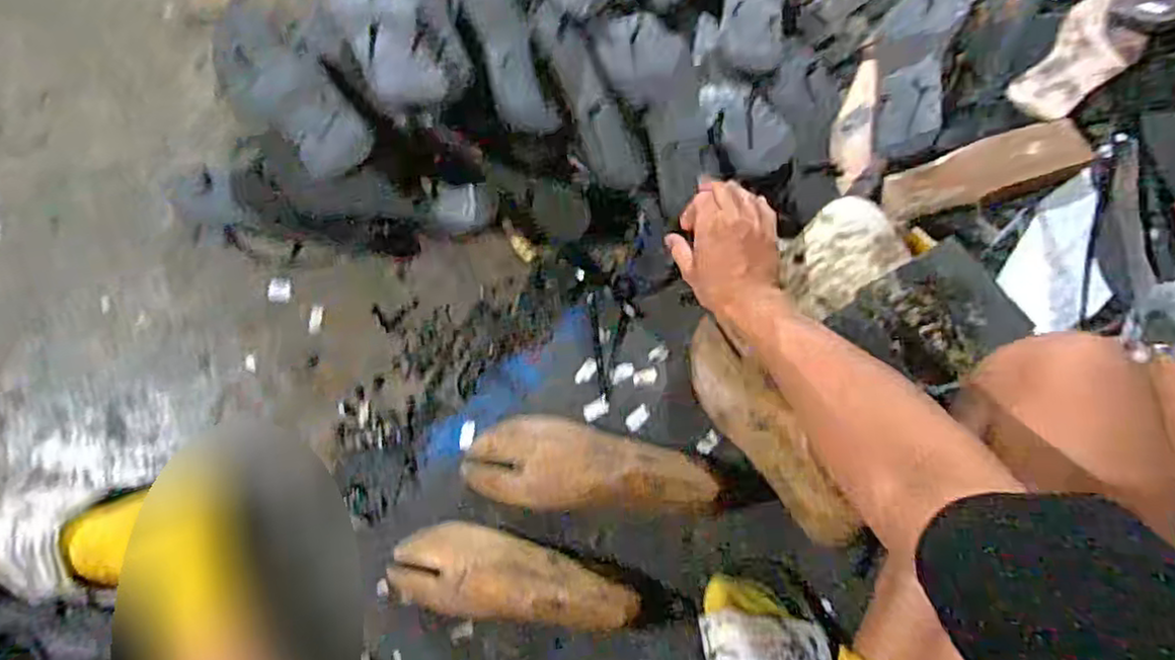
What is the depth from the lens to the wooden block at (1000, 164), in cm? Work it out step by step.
Edges: (880, 205), (1088, 141)
True size across the view ≈ 22.8 cm
Apparent size = √((1088 - 880)² + (205 - 141)²) = 218 px
Focal length ≈ 690 px
Depth = focal length × true size / apparent size = 690 × 22.8 / 218 = 72.2 cm
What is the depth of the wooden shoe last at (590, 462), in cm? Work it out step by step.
Edges: (460, 468), (712, 470)
True size across the view ≈ 23.7 cm
Apparent size = √((712 - 460)² + (470 - 468)²) = 252 px
Depth = focal length × true size / apparent size = 690 × 23.7 / 252 = 64.9 cm
